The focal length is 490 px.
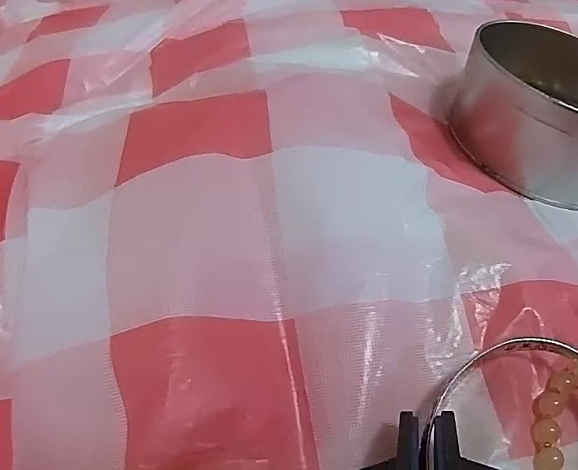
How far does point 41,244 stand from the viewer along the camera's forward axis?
147mm

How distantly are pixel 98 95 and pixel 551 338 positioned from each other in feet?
0.804

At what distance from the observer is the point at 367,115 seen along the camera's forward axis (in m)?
0.192

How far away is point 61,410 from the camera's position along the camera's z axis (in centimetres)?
11.7

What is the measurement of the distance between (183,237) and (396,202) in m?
0.071

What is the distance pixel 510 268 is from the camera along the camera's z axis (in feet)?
0.493

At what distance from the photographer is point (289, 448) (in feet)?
0.387

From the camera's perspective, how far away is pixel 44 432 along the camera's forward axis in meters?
0.116

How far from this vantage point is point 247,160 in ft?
0.535

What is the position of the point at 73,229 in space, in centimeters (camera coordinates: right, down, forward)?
(-7.1, -0.4, 14.9)

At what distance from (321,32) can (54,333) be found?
7.98 inches

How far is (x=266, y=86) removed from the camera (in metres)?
0.193

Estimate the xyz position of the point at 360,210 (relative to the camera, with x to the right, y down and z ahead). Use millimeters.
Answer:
(23, -8, 157)

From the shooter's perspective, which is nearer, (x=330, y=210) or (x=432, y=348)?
(x=432, y=348)

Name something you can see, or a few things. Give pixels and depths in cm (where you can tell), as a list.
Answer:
- tin (546, 114): 16.7 cm
- silver bangle (501, 355)
- peach bead bracelet (550, 461)
- red-and-white checked plastic sheet (184, 265): 14.0 cm

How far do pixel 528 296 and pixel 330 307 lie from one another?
0.217ft

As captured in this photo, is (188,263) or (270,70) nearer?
(188,263)

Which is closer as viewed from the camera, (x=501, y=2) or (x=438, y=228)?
(x=438, y=228)
